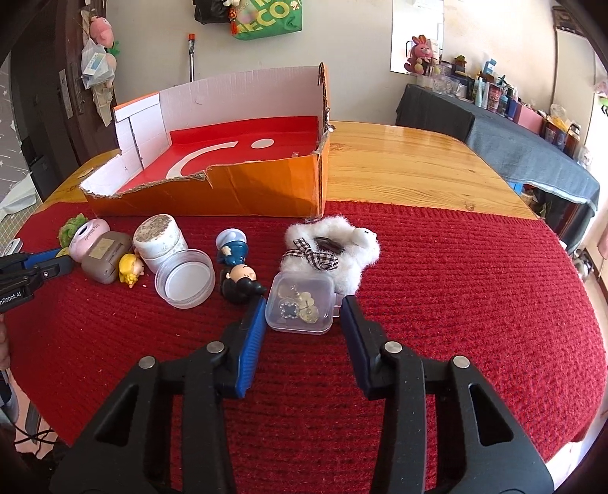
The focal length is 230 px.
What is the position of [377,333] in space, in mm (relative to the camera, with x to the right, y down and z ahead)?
(30, 36, 84)

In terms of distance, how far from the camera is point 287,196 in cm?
16.4

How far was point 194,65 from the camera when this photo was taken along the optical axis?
3.017ft

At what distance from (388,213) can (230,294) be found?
0.457 feet

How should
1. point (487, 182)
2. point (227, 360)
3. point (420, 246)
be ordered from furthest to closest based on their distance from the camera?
1. point (487, 182)
2. point (420, 246)
3. point (227, 360)

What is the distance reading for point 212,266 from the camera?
0.145 meters

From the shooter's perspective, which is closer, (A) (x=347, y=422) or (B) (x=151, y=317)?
(A) (x=347, y=422)

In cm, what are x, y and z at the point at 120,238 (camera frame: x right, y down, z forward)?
(-14.8, -0.4, 15.0)

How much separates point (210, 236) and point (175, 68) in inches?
55.38

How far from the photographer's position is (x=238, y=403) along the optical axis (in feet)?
0.289

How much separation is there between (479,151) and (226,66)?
1229mm

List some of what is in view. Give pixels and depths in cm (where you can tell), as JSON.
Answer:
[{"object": "white fluffy toy", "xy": [334, 246], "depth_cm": 14.2}, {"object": "clear round lid", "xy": [186, 279]}, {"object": "small clear plastic box", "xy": [302, 302]}]

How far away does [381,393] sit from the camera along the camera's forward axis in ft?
0.204

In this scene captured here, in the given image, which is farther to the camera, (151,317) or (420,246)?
(420,246)

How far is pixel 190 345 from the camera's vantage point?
0.109 metres

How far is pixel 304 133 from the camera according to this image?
31.8 cm

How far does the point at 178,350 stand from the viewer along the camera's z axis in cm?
10.6

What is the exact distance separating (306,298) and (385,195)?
14.5 centimetres
